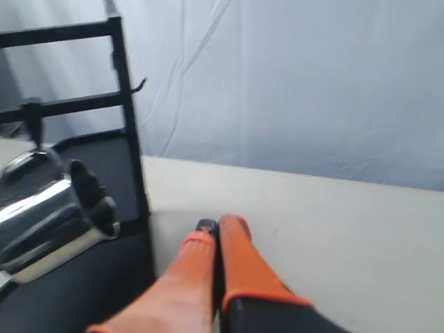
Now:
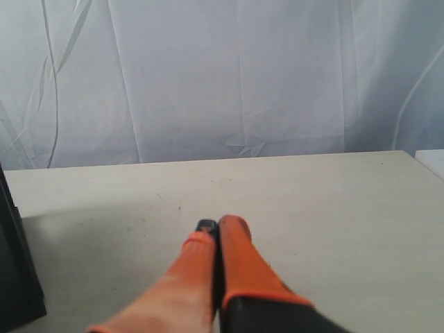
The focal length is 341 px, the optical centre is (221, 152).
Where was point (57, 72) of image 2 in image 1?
[184, 71]
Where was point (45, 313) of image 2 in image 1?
hidden
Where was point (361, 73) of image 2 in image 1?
out of view
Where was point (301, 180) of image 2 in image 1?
[402, 220]
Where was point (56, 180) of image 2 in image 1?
[172, 170]
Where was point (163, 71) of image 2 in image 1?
[278, 84]
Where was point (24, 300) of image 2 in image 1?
hidden
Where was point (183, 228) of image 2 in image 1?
[278, 251]
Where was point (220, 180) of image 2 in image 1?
[317, 201]
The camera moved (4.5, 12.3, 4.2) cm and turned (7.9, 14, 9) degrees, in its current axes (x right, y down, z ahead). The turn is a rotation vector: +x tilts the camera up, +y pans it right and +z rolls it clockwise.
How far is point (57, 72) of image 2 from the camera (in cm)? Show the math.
Same point in image 1: (184, 71)
Lens distortion: small
Without the rotation = (184, 71) rotated by (-7.9, -14, -9) degrees = (88, 130)
Parallax in y = 130 - 72 = 58 px
Pixels from centre = 130 - 152 = -22 px
Depth = (focal length * move down - pixels from centre * move ahead) / parallax = (341 * 12.3 - (-22) * 4.2) / 58 = (4194.3 - (-92.4)) / 58 = 4286.7 / 58 = 73.9 cm
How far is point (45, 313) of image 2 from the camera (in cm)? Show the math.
Same point in image 1: hidden, so can't triangulate
Depth: about 38.4 cm
